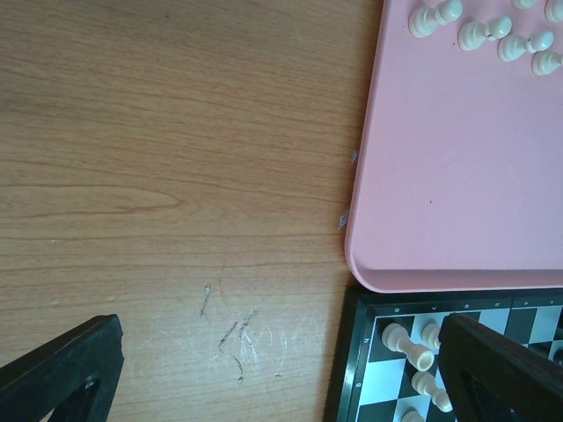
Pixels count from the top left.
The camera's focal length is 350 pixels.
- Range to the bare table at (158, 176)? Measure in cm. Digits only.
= 17.3
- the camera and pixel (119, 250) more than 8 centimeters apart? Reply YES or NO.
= YES.
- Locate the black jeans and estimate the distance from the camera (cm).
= No black jeans in this image.
